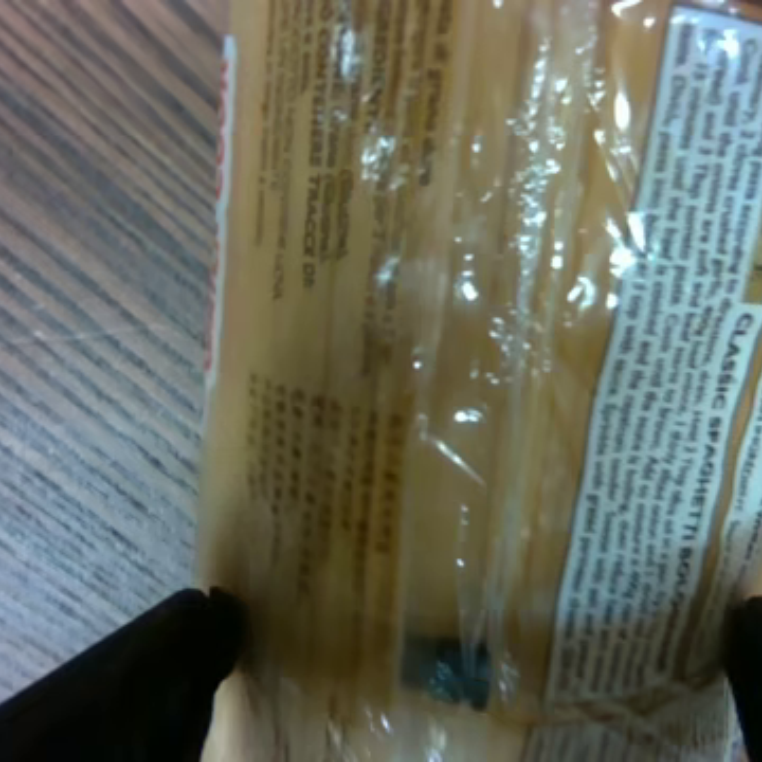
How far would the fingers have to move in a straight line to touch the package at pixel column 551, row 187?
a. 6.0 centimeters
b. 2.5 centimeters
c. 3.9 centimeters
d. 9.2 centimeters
a
